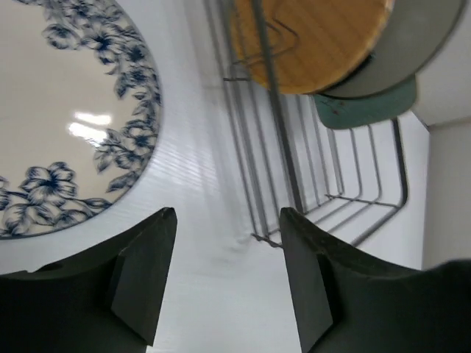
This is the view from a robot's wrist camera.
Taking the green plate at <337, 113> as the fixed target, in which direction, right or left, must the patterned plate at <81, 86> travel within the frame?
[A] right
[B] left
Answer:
[A] right
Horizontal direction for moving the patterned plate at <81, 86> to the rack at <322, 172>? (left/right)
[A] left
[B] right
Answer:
[B] right
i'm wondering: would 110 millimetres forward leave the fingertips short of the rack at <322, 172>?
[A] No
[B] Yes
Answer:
[B] Yes
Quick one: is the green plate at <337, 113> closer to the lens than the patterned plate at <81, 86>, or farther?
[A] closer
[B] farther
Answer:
[B] farther
